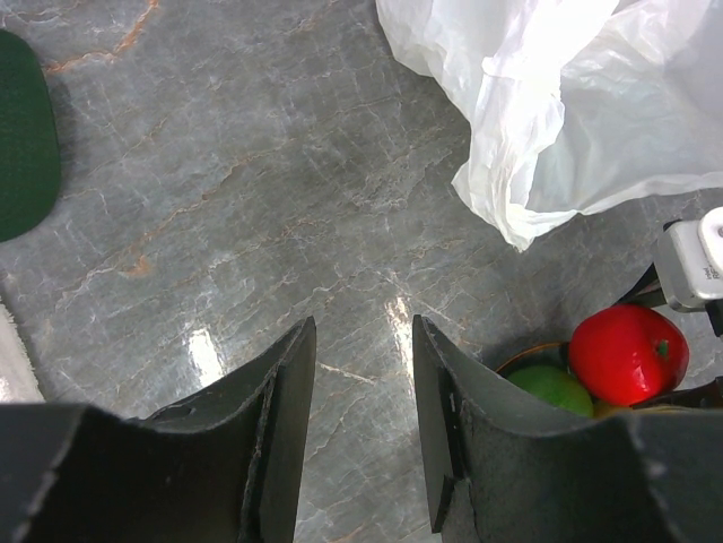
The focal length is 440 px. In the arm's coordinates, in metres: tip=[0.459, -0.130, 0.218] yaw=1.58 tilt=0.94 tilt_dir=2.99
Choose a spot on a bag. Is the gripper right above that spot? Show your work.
Bag: pixel (589, 98)
Going straight down, the gripper lands at: (311, 309)
Gap right in the image: about 0.247 m
Gap up in the image: about 0.186 m
Image right, in the arm's axes = (cos(yaw), sin(yaw)) = (cos(1.58), sin(1.58)) = (-0.009, 1.000)
Image up, in the arm's axes = (-sin(yaw), cos(yaw)) = (-1.000, -0.009)
Move = gap right * image right + gap up * image up = 0.247 * (-0.009, 1.000) + 0.186 * (-1.000, -0.009) = (-0.188, 0.245) m
Goal = tip + move = (0.459, -0.130) + (-0.188, 0.245) = (0.271, 0.115) m
Distance to move = sqrt((-0.188)^2 + 0.245^2) = 0.309 m
Lined up (within 0.02 m)? 0.309 >= 0.02, so no
